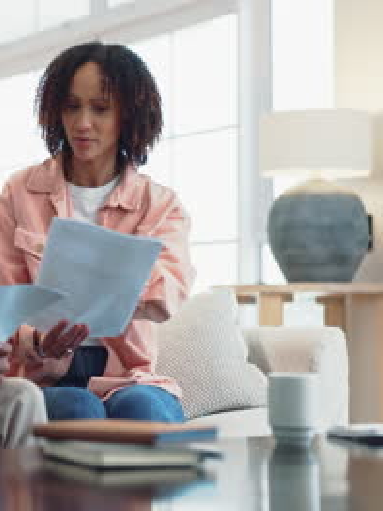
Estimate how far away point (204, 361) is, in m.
2.436
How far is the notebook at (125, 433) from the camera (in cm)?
117.6
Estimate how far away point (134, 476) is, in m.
1.086
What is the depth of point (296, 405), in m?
1.453
